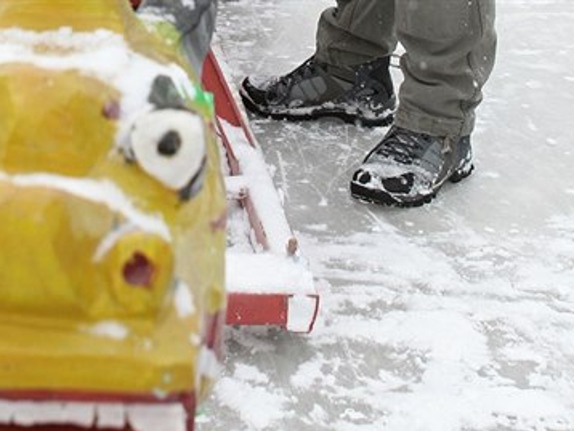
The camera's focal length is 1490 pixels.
<question>Estimate the actual length of the black boot at <326, 93>.</question>
<answer>0.30 m.</answer>
<question>Which is farther out, the trouser cuff at <435, 124> or the dragon snout at <24, 258>?</question>
<answer>The trouser cuff.</answer>
<question>Quick check: width of the black boot at <326, 93>?</question>
<answer>0.10 m.</answer>
<question>which is nearer, the black boot at <326, 93> or the red sled rail at <257, 228></question>
<answer>The red sled rail.</answer>
